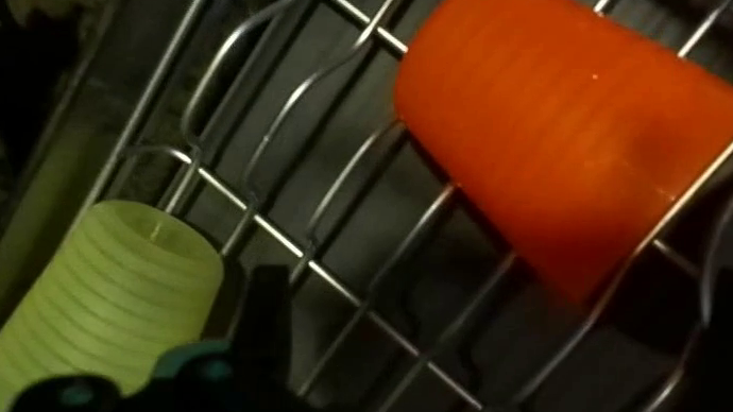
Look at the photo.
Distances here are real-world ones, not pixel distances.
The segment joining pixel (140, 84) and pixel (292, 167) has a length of 0.07 metres.
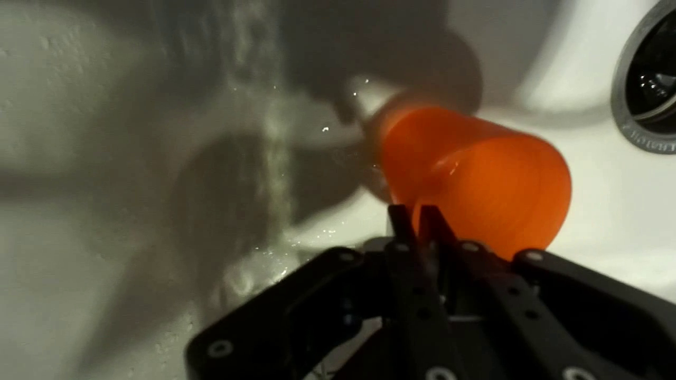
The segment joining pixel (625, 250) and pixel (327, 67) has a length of 0.26 metres.
